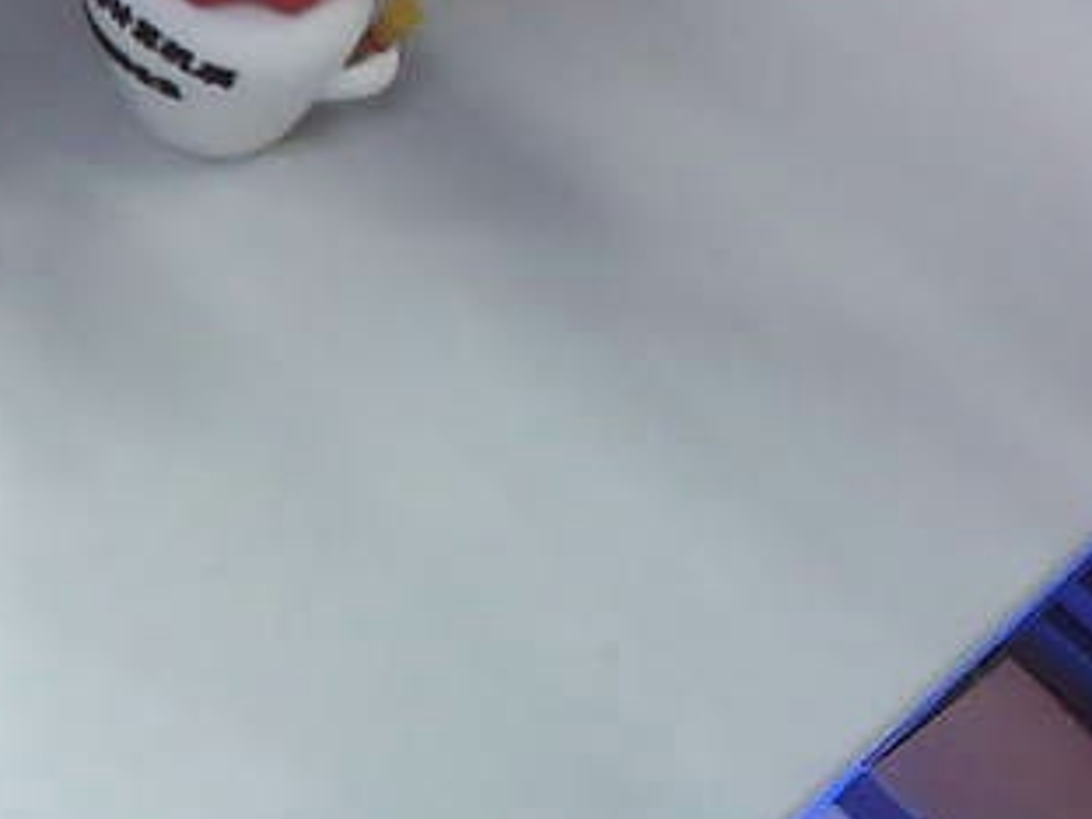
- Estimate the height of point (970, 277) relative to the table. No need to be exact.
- About 0.00 m
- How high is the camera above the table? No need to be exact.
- About 0.22 m
